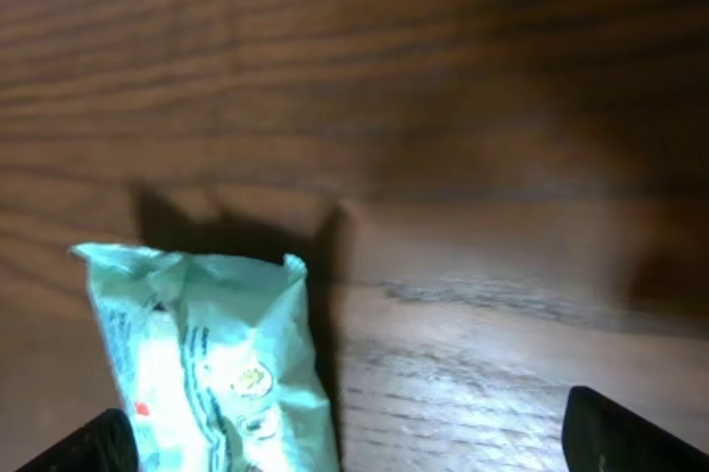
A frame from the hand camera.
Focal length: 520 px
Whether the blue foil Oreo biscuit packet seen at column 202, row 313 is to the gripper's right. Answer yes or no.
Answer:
No.
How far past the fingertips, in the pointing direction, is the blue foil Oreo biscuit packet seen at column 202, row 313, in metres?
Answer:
I'd say 0.044 m.
